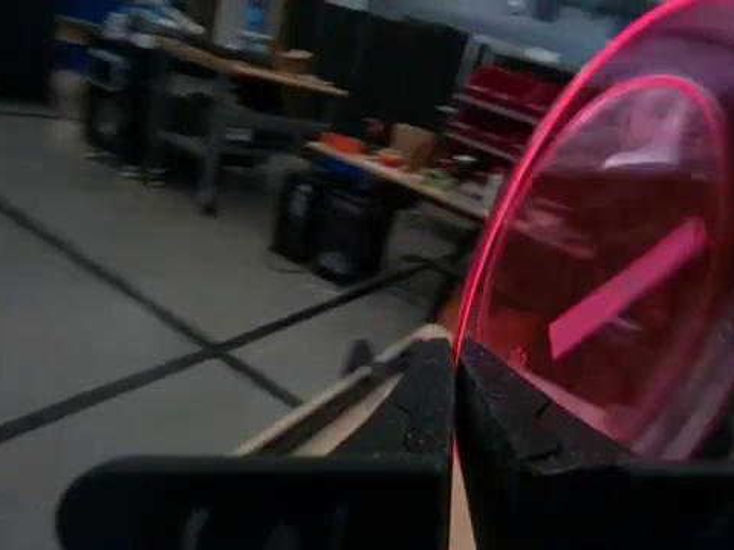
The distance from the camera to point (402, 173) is 3.28 meters.
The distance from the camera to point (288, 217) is 3.35 meters.
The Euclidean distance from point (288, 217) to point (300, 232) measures 0.14 meters.
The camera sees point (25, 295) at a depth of 2.21 meters.
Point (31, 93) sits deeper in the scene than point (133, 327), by 2.50 meters.
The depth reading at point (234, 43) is 4.13 meters.
